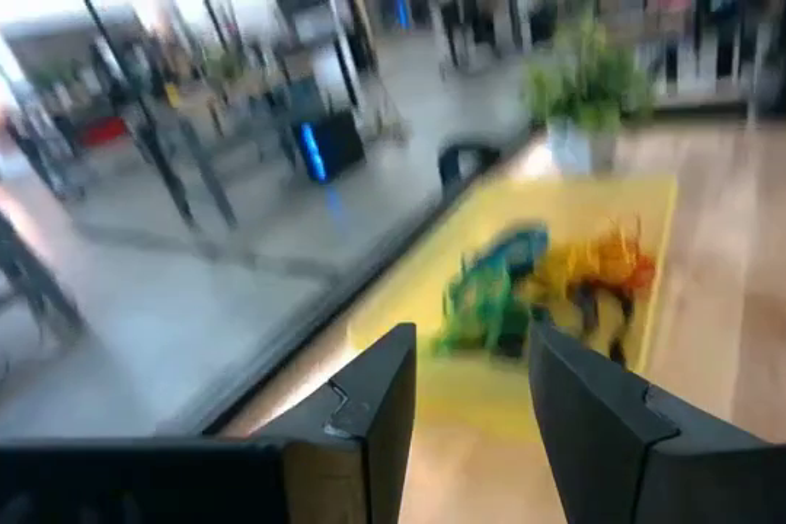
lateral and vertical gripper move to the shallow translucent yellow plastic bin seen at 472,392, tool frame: 0.5 inches to the right / 5.5 inches down
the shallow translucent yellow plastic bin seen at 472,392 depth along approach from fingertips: 7.2 inches
